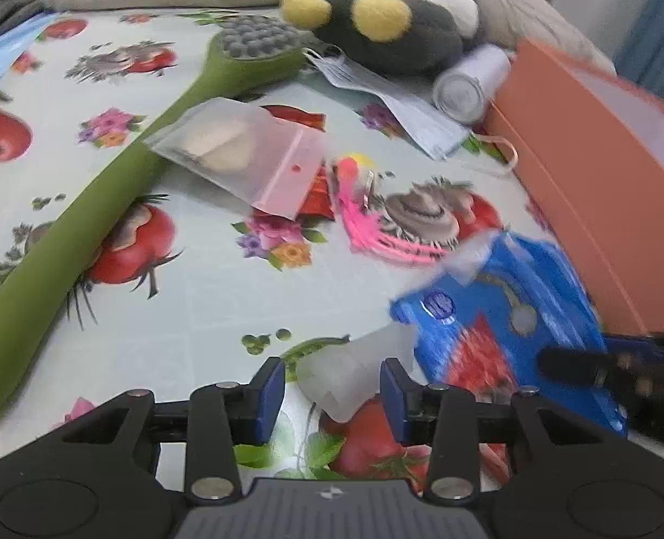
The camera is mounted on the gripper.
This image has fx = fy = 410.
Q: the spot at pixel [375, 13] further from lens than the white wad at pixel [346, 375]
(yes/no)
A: yes
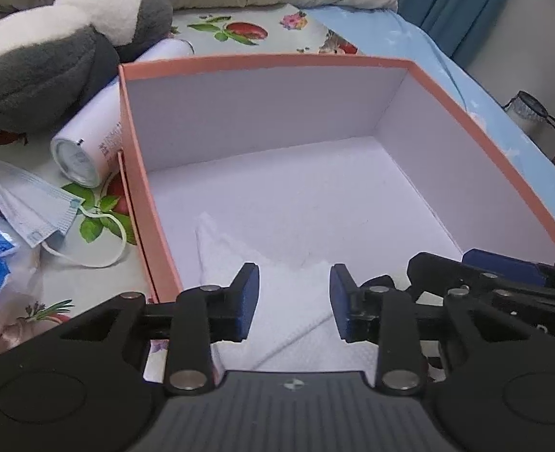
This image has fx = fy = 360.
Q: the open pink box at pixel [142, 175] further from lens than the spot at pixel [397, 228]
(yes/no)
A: no
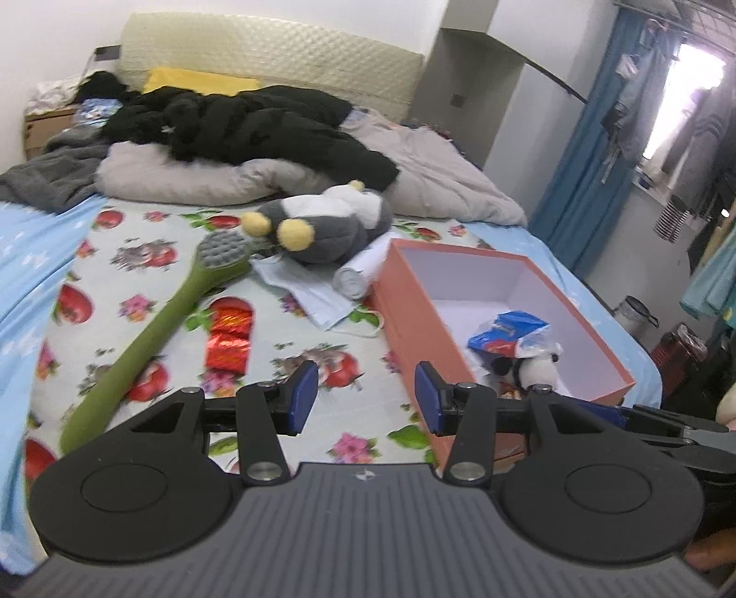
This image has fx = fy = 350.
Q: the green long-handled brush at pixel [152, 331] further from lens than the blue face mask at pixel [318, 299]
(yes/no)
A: no
